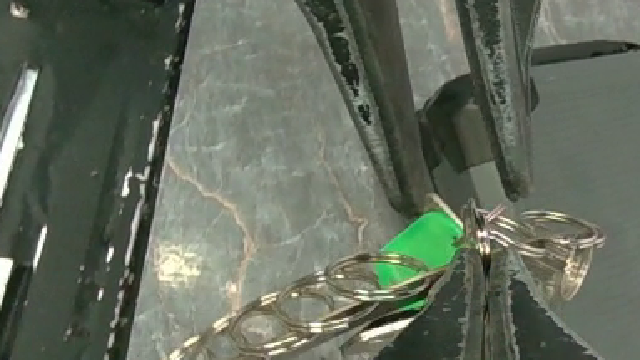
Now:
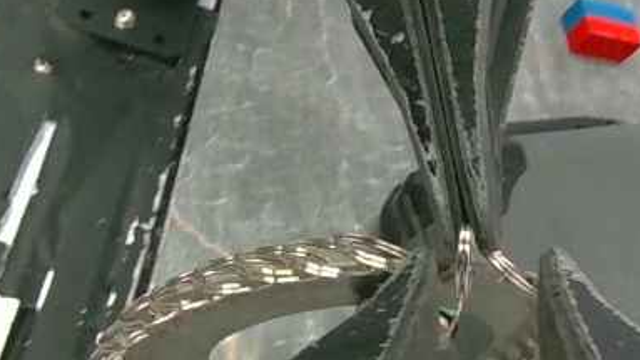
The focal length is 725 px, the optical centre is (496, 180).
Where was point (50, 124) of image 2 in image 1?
[32, 73]
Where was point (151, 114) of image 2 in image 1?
[139, 57]
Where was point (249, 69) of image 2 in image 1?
[242, 3]
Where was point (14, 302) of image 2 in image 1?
[8, 261]
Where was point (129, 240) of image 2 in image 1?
[124, 191]
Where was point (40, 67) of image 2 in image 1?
[17, 12]
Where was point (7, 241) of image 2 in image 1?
out of view
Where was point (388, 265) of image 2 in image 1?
moved
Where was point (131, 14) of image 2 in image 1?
out of view
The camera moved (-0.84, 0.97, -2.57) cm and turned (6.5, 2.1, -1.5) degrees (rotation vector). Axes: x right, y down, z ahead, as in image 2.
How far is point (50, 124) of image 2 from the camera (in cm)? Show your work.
Match in image 1: (32, 73)
Lens distortion: small
Without the rotation = (32, 73) rotated by (-6.5, -2.1, 1.5) degrees = (1, 142)
Shift in x = 1 - 50 = -49 px
Pixels from centre = 1 - 496 = -495 px
Depth = (focal length * move right - pixels from centre * move ahead) / shift = (725 * (-0.84) - (-495) * (-2.57)) / (-49) = (-609 - 1272.15) / (-49) = -1881.15 / (-49) = 38.4 cm
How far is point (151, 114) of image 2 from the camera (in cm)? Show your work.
Match in image 1: (139, 57)
Lens distortion: small
Without the rotation = (139, 57) rotated by (-6.5, -2.1, 1.5) degrees = (113, 129)
Shift in x = 113 - 151 = -38 px
Pixels from centre = 113 - 496 = -383 px
Depth = (focal length * move right - pixels from centre * move ahead) / shift = (725 * (-0.84) - (-383) * (-2.57)) / (-38) = (-609 - 984.31) / (-38) = -1593.31 / (-38) = 41.9 cm
